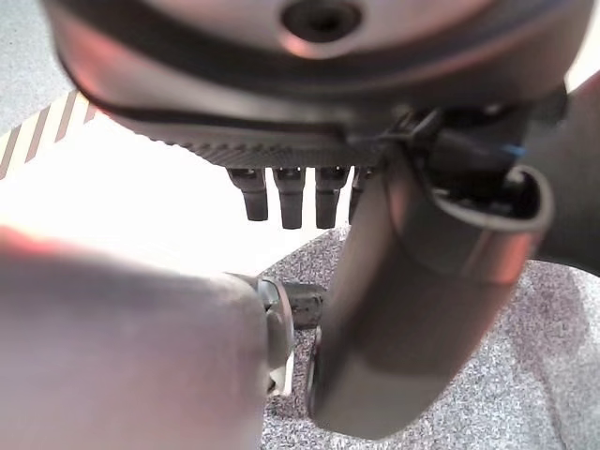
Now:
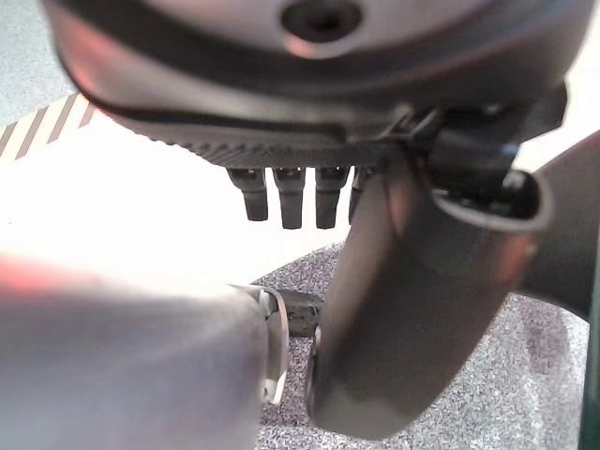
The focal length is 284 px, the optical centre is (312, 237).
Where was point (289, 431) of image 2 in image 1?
[306, 424]
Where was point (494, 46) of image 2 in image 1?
on the gripper
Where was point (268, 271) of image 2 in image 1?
[267, 266]
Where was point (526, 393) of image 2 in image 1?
[544, 358]
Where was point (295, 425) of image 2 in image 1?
hidden
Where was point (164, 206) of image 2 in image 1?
[152, 212]
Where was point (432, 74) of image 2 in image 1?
on the gripper
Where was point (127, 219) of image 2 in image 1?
[117, 230]
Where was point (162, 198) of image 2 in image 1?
[149, 204]
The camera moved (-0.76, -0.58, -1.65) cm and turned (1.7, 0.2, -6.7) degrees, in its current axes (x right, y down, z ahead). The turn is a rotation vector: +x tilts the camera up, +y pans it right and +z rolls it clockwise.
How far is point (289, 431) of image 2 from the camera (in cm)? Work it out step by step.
Match in image 1: (306, 424)
Lens distortion: small
With the camera's turn undone = (306, 424) rotated by (-1.7, -0.2, 6.7) degrees = (282, 434)
Parallax in x = 282 - 289 = -7 px, too small to triangulate
Estimated depth ≈ 43.5 cm
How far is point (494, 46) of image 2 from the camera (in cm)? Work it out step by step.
Match in image 1: it moves with the camera, so can't triangulate
Estimated depth ≈ 4.7 cm
